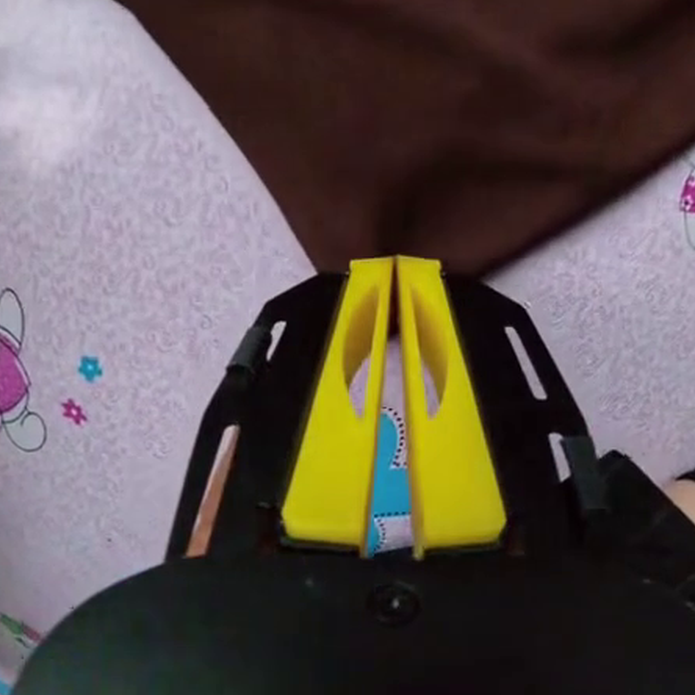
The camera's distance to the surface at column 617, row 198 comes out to 18.3 centimeters.
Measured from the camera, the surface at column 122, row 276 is 20.4 centimeters away.
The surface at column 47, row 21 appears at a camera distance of 15.6 centimeters.
